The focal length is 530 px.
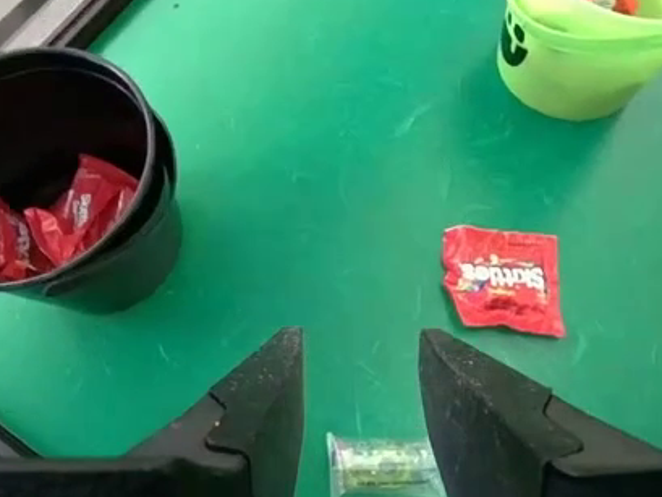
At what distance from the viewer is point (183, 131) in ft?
1.351

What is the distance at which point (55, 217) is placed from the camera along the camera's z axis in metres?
0.344

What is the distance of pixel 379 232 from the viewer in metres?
0.378

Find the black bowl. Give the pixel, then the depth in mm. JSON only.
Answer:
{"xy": [117, 240], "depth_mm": 266}

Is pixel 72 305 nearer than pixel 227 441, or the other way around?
pixel 227 441

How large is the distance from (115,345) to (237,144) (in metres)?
0.173

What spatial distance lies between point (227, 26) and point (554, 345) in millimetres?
361

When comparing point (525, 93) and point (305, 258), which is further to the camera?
point (525, 93)

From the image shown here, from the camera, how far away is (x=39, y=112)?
33.2 centimetres

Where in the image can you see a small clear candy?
[384, 465]

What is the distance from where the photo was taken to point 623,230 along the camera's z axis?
0.375 meters

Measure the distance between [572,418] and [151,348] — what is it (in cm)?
32.4

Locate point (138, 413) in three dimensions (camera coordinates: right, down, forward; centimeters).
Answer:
(-12.6, 10.8, 33.5)

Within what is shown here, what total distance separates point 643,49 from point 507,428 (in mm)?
329

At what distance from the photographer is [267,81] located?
0.428m

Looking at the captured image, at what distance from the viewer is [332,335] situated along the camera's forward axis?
1.152ft

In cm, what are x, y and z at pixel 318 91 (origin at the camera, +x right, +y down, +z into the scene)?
(-1.1, -12.6, 42.3)

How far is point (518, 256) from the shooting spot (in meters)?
0.363
